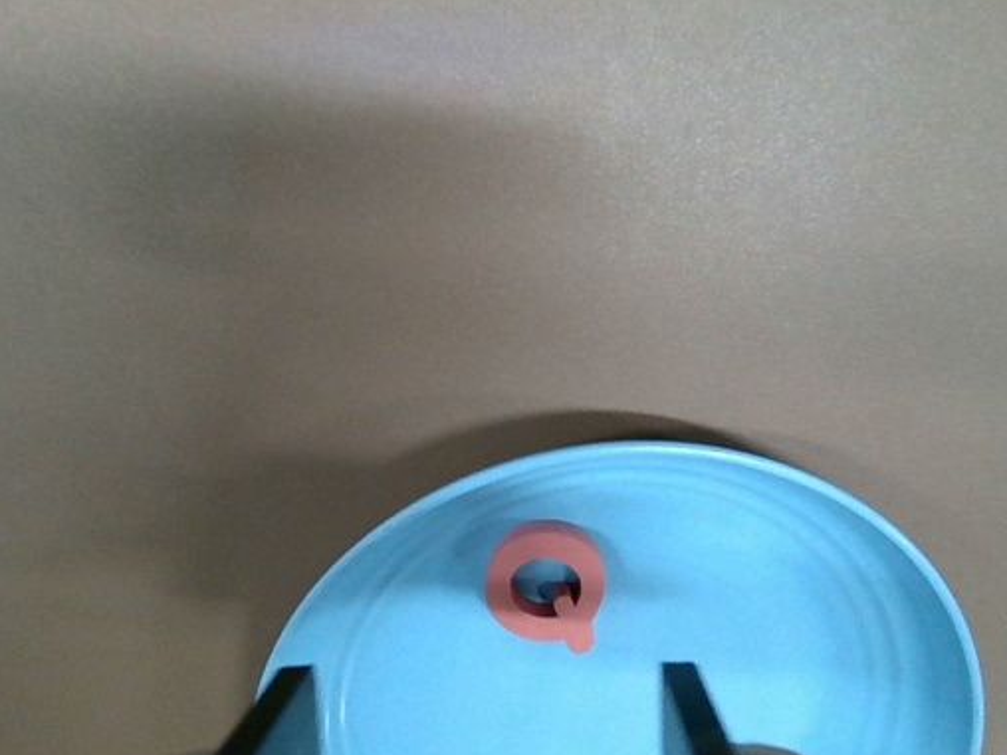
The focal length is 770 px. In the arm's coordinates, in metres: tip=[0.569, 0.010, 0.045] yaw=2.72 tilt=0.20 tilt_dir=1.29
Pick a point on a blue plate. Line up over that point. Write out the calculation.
Blue plate: at (492, 754)
Where the gripper would land: (492, 596)
Error right in the image: about -0.001 m
Error up in the image: about -0.055 m
Image right, in the arm's axes = (cos(yaw), sin(yaw)) = (cos(2.72), sin(2.72)) = (-0.912, 0.409)
Image up, in the arm's axes = (-sin(yaw), cos(yaw)) = (-0.409, -0.912)
Move = error right * image right + error up * image up = -0.001 * (-0.912, 0.409) + (-0.055) * (-0.409, -0.912) = (0.023, 0.050) m
New position = tip + move = (0.569, 0.010) + (0.023, 0.050) = (0.592, 0.060) m
Length of the move = sqrt(0.023^2 + 0.050^2) = 0.055 m
Lined up before the move (within 0.02 m)? 0.055 >= 0.02, so no
